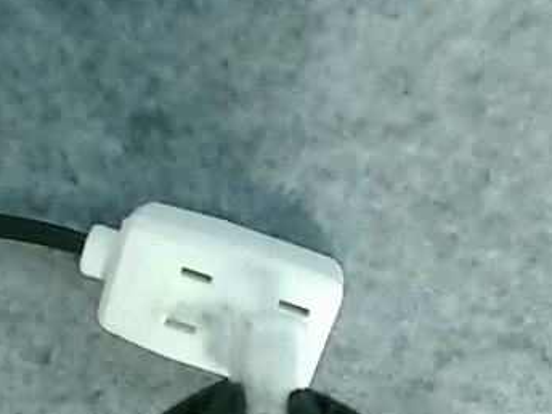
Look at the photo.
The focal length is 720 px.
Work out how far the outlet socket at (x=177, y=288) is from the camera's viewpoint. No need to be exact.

Its depth is about 14 centimetres.

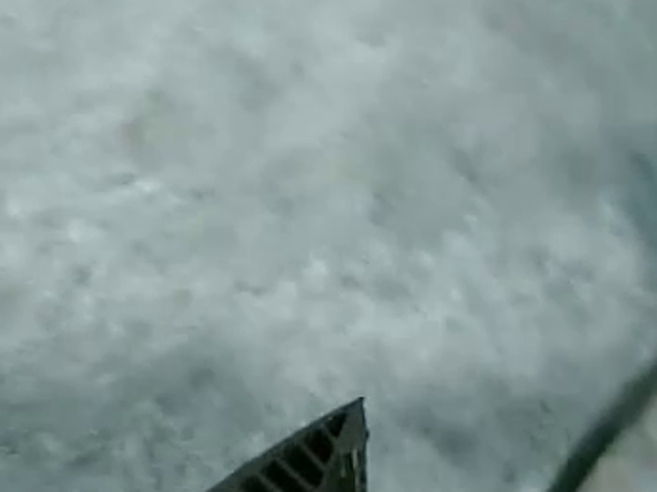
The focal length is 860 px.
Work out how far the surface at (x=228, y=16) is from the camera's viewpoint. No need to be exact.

Its depth is about 16 centimetres.

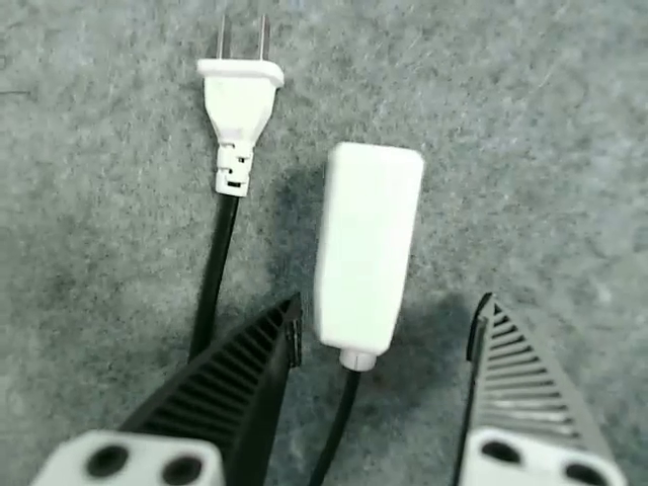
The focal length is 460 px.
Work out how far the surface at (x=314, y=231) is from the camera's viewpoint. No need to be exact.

Its depth is about 14 centimetres.

